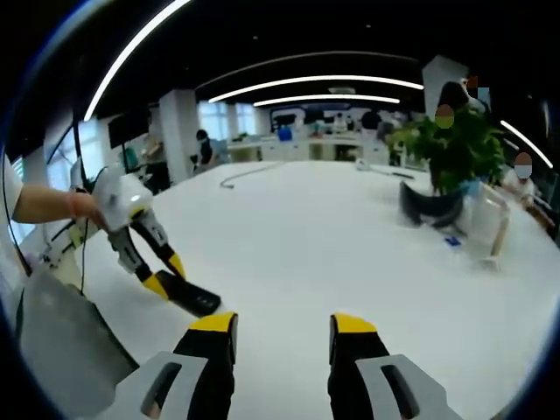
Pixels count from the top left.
Of point x=381, y=123 and point x=157, y=234, the one sitting further away is point x=381, y=123.
Going straight from point x=358, y=335 to point x=381, y=123 covers 331.7 cm.
From point x=225, y=328 to point x=414, y=203 it is 45.2 cm.
Between point x=412, y=147 and point x=225, y=328, the one that comes first in depth is point x=225, y=328.
